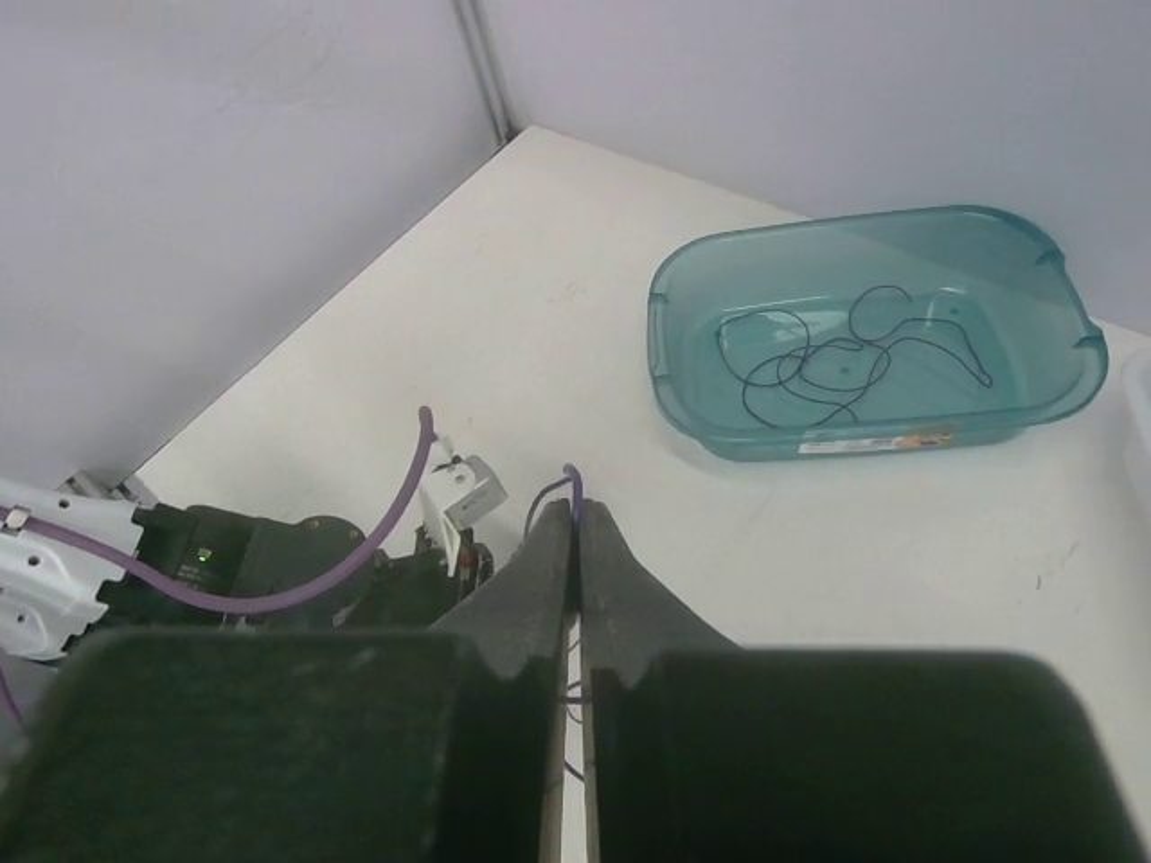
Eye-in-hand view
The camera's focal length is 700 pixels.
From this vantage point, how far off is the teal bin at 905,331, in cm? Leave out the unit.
70.3

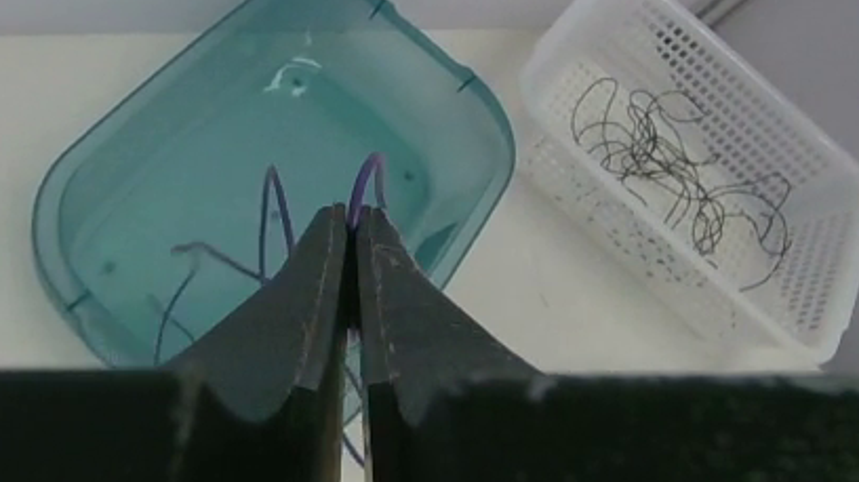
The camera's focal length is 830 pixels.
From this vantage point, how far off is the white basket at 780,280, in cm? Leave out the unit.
79.7

